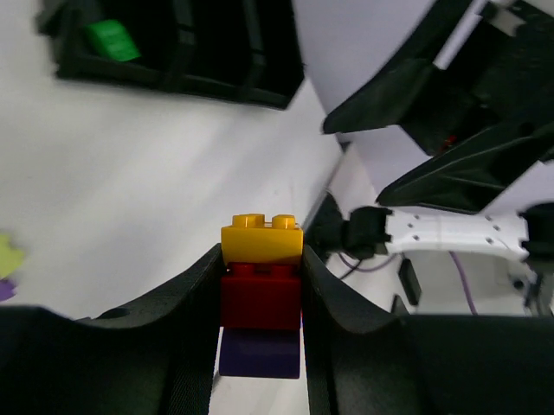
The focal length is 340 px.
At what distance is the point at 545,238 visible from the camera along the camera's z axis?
0.458 metres

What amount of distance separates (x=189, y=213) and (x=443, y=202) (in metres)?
0.323

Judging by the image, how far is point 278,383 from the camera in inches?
21.81

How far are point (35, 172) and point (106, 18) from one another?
0.197 meters

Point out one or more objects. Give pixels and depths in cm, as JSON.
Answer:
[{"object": "tray", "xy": [173, 52], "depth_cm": 37.1}, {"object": "green brick", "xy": [112, 39], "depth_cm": 36.3}]

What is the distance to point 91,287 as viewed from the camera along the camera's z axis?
341 millimetres

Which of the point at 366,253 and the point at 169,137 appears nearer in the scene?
the point at 169,137

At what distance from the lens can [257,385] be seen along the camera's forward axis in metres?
0.505

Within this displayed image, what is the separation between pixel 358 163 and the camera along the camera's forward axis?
2.802 ft

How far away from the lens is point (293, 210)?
62.9 centimetres

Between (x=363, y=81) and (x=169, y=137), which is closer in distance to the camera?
(x=169, y=137)

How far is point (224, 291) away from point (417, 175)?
4.71 inches

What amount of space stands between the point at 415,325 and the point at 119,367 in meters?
0.046

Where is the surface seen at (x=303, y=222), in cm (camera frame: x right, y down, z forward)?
(5.3, 2.5, 65.1)

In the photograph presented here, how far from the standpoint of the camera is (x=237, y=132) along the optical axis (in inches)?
20.98

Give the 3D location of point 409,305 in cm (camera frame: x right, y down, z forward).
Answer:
(41.9, 30.0, 105.3)

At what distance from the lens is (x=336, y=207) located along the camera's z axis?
73.1 cm

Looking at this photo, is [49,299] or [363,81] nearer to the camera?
[49,299]
